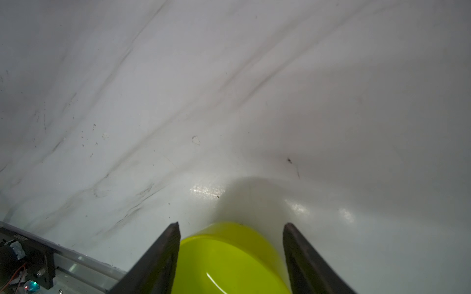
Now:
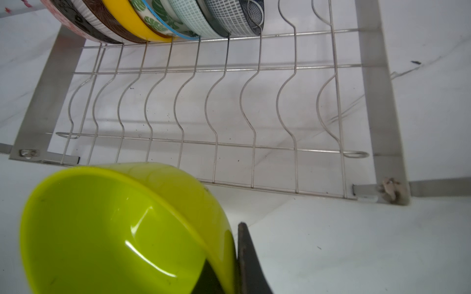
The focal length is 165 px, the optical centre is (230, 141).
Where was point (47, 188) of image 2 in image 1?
moved
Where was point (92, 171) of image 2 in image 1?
moved
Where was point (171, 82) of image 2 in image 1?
out of view
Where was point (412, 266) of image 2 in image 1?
out of view
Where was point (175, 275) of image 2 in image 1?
out of view
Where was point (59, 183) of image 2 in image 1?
moved
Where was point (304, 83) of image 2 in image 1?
out of view
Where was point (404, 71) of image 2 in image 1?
out of view
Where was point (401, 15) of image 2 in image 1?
out of view
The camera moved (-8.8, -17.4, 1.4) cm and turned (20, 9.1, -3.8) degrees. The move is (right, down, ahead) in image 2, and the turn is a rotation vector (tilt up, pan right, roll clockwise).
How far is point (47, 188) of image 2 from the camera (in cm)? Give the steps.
Same point in image 1: it moved, so can't triangulate
Depth by eye ~ 7.3 cm
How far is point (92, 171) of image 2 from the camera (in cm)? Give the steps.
Same point in image 1: it moved, so can't triangulate
Depth by eye ~ 6.5 cm
